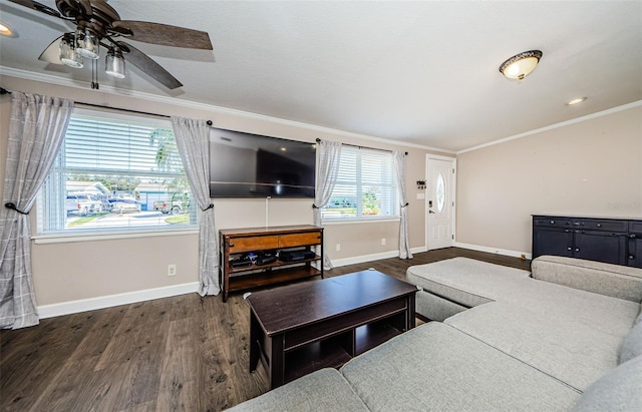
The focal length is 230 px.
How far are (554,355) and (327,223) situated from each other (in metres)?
2.96

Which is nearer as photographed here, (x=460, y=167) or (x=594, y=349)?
(x=594, y=349)

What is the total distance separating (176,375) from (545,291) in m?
2.57

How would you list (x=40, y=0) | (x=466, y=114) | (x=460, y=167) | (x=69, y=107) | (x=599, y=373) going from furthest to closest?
(x=460, y=167), (x=466, y=114), (x=69, y=107), (x=40, y=0), (x=599, y=373)

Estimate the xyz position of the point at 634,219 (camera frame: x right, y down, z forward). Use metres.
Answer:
(3.93, 0.16, 2.85)

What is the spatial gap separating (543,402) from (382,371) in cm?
52

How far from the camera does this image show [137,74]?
85.4 inches

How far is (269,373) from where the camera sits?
3.99ft

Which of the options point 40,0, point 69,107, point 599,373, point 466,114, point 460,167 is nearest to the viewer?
point 599,373

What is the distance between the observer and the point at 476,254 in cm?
456

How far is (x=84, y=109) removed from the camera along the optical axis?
91.7 inches

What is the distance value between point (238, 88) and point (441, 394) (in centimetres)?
288

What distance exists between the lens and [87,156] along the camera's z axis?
2.39 metres

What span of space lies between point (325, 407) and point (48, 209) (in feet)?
10.4

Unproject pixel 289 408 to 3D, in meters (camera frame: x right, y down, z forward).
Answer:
(-0.10, 0.66, 0.74)

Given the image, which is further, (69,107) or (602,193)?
(602,193)

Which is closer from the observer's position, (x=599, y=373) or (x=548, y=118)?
(x=599, y=373)

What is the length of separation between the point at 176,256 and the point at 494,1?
3.63 meters

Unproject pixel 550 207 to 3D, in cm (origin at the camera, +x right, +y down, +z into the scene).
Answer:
(391, 2, 388)

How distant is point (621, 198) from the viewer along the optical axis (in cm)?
320

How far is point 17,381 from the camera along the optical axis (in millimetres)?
1422

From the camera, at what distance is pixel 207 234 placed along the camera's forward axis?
9.12 ft

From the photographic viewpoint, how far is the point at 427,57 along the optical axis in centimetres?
194
